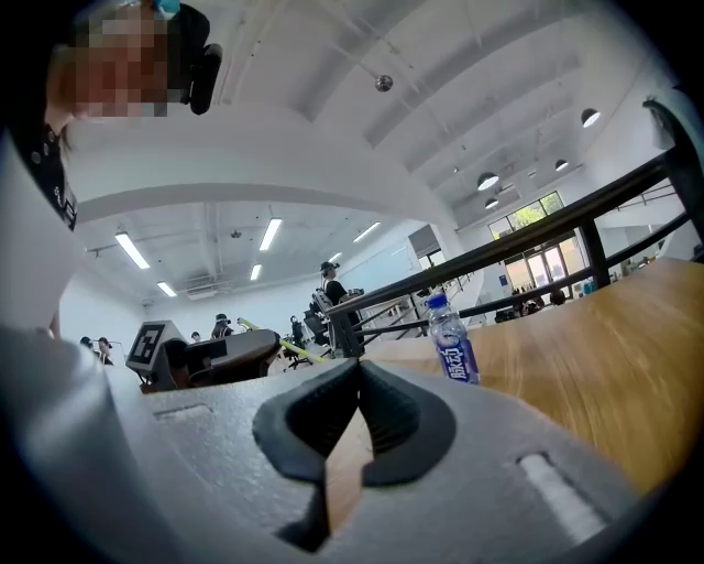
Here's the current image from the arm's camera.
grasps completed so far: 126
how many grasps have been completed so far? 126 grasps have been completed so far.
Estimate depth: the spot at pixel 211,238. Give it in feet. I'd estimate 10.3 ft.
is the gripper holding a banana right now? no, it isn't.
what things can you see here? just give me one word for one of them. railing
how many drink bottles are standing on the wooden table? there's one bottle on the table.
